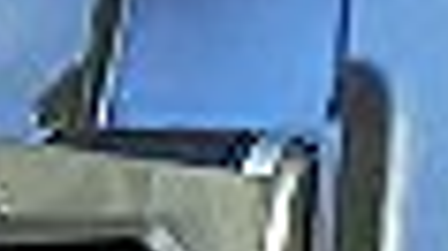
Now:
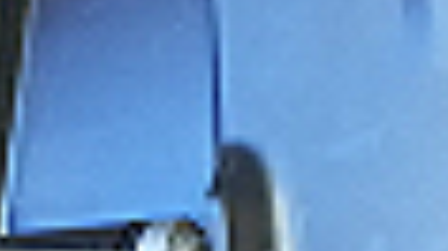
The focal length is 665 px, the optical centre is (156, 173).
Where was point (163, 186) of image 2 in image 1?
[277, 93]
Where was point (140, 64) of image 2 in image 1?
out of view
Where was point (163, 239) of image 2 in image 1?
[272, 157]
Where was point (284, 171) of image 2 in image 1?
[409, 97]
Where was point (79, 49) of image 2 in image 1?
out of view
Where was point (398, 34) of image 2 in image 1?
out of view
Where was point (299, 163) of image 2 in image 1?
[428, 91]
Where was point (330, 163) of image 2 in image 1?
out of view
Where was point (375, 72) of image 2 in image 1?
out of view
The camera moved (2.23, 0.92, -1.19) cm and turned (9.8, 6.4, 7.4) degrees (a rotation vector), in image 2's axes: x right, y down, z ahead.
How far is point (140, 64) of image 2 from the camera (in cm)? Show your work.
In image 1: out of view, so can't triangulate
Depth by eye ≈ 53.6 cm
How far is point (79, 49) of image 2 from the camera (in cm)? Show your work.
In image 1: out of view, so can't triangulate
Depth by eye ≈ 56.4 cm
